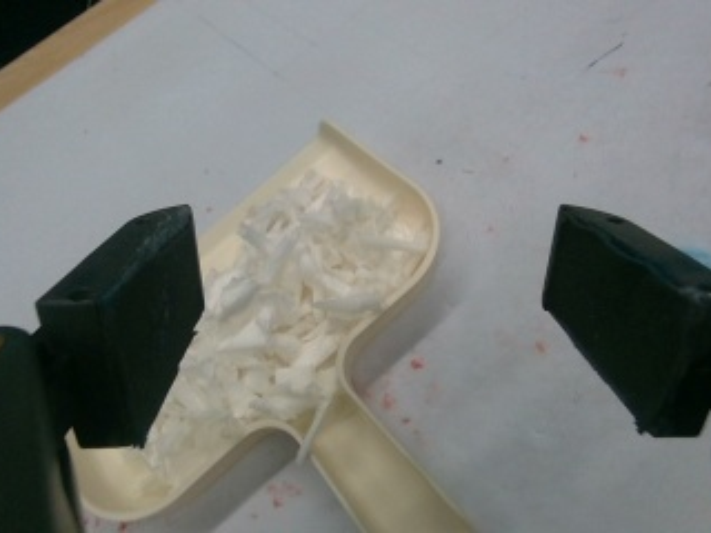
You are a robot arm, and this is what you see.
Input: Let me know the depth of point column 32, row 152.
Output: 12.1 in
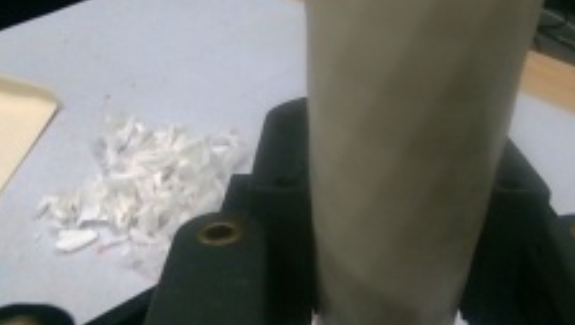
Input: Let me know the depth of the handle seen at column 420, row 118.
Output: 2.2 in
